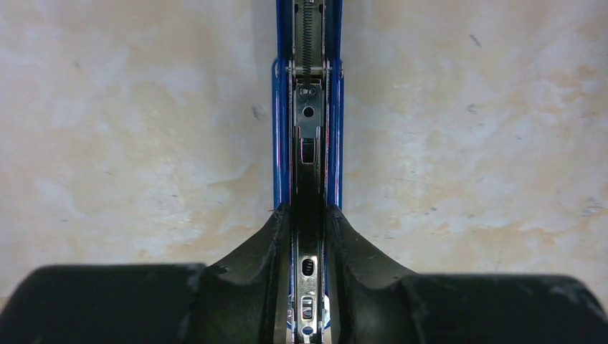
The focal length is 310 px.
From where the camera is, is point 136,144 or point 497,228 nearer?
point 136,144

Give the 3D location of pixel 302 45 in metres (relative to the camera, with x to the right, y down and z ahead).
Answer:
(-0.002, -0.047, 0.114)

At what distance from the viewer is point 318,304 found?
139 mm

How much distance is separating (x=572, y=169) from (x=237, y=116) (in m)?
0.177

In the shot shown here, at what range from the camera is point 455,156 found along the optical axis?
0.520 feet

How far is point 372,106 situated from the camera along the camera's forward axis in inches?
5.86

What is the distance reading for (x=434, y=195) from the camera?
6.48 inches

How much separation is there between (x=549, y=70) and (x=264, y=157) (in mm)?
144

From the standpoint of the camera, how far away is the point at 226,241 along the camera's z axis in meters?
0.168

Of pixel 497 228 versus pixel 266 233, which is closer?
pixel 266 233

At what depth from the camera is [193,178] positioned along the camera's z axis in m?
0.156

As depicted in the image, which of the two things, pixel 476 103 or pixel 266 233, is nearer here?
pixel 266 233

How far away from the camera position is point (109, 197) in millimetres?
158

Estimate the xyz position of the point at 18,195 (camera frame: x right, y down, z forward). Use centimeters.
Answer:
(-14.8, 1.2, 15.6)

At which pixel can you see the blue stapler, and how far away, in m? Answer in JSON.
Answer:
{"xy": [306, 142], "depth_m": 0.122}

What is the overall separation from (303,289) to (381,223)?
57 millimetres

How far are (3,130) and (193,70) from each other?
0.096 metres

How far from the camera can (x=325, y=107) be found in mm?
119
